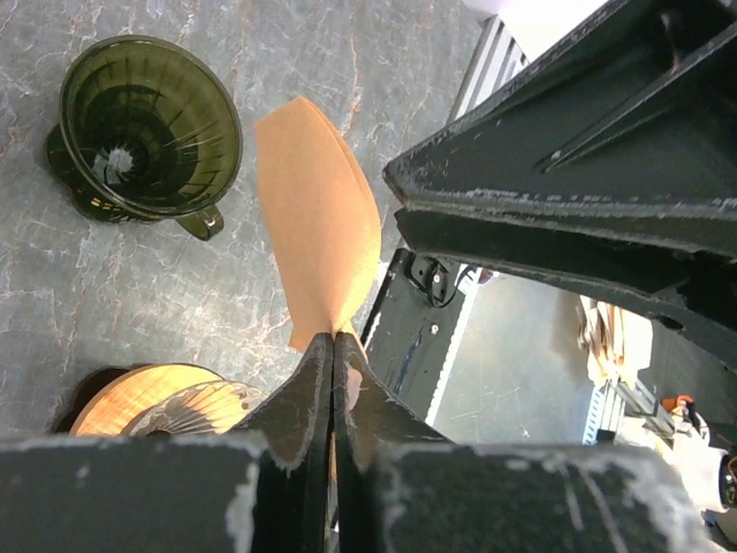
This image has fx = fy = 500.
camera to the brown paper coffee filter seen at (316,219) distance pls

0.148 meters

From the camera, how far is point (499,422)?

0.627 meters

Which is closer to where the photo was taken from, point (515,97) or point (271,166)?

point (515,97)

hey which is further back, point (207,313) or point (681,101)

point (207,313)

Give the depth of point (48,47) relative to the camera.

0.314 meters

